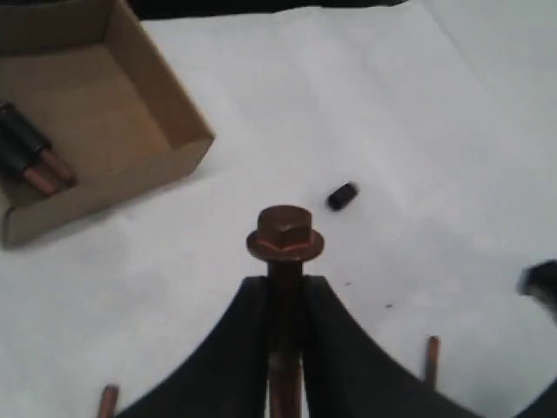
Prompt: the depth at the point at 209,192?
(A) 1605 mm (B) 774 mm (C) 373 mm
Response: (C) 373 mm

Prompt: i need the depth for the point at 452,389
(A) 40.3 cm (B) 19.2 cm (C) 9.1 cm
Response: (A) 40.3 cm

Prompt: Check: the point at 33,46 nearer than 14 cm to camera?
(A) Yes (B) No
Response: (B) No

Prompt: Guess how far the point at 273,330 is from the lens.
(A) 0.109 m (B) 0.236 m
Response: (A) 0.109 m

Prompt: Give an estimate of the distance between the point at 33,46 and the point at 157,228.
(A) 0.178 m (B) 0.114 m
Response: (A) 0.178 m

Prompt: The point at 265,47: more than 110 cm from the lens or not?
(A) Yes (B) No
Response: (B) No

